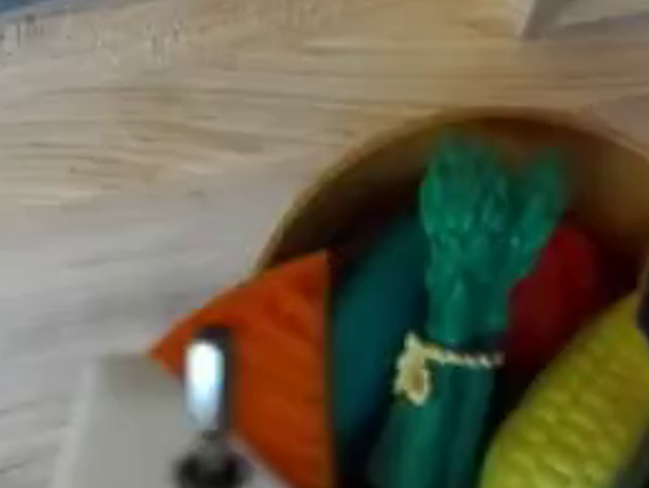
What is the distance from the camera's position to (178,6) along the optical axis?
0.36 m

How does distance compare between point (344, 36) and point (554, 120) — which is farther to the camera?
point (344, 36)

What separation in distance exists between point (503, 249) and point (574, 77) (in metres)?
0.14

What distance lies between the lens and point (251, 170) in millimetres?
347

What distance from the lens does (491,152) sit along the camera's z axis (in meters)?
0.26

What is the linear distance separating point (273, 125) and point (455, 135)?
11.2 cm

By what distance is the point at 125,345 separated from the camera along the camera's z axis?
0.34 m

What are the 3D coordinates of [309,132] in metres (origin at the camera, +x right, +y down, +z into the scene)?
(-0.006, -0.042, 0.349)

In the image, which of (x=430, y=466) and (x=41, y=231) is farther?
(x=41, y=231)

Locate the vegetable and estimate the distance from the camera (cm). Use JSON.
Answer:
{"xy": [468, 329], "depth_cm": 24.5}

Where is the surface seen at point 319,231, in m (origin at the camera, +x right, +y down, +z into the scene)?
(-0.002, -0.004, 0.261)

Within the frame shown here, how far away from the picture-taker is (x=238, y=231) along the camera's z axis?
342mm

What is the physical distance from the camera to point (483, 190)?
240mm

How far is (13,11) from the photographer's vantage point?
0.36 m

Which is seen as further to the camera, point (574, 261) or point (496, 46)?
point (496, 46)

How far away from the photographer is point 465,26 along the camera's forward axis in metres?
0.36

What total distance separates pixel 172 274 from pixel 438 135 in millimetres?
129

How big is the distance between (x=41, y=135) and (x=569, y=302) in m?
0.21
